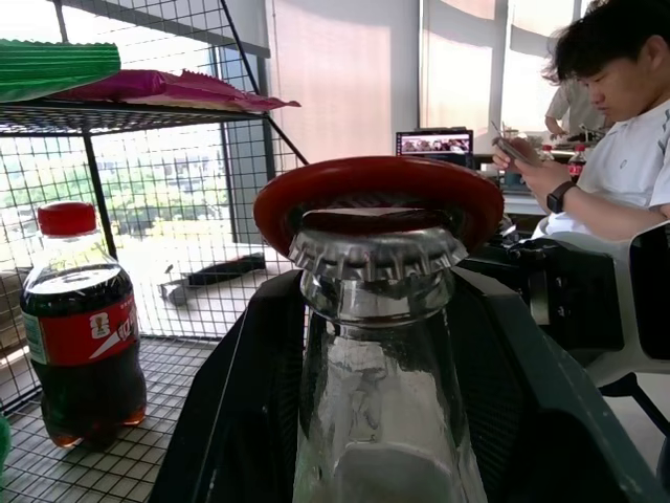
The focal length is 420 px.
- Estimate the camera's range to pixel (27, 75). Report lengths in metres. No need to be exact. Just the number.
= 0.13
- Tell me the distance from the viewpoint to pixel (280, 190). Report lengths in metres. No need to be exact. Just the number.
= 0.07
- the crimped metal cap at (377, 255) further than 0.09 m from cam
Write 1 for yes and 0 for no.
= 0
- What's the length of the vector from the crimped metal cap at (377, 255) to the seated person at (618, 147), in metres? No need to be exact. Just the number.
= 1.06
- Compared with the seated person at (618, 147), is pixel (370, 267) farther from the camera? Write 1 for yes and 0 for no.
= 0
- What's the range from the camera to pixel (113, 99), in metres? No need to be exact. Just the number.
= 0.18
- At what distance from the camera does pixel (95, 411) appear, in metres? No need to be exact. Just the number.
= 0.26
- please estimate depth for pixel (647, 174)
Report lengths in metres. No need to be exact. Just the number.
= 0.87
